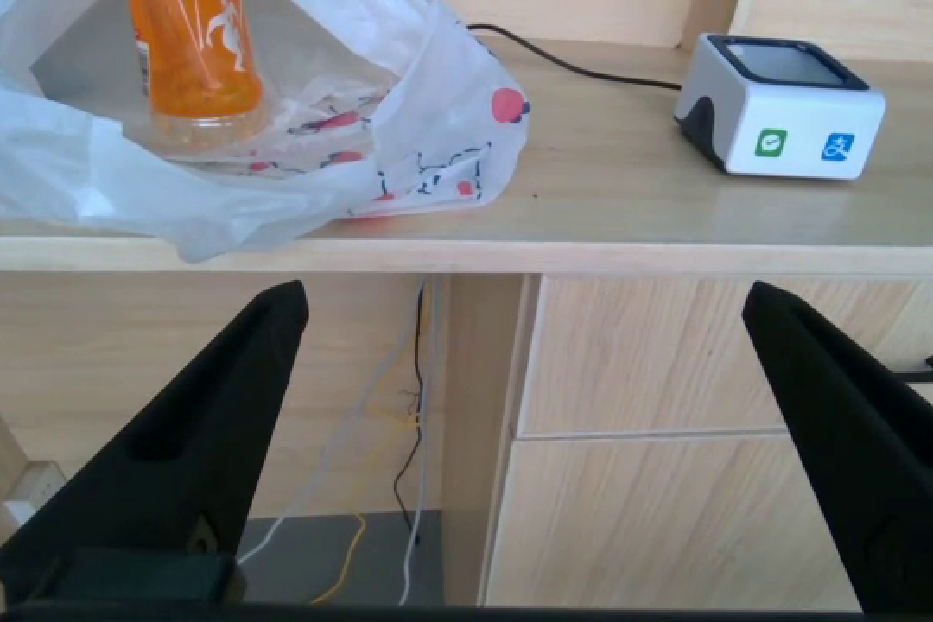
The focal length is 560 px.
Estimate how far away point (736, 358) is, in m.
0.360
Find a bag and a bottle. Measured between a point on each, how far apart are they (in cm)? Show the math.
Bag: pixel (394, 137), depth ≈ 27.3 cm
Bottle: pixel (203, 80), depth ≈ 32.7 cm
Offset in the image plane ≈ 13.1 cm
Depth offset = 32.7 - 27.3 = 5.4 cm
Distance = sqrt(offset in the image plane^2 + depth offset^2) = sqrt(13.1^2 + 5.4^2) = 14.2 cm
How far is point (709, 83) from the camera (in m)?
0.379
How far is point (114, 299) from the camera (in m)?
0.784
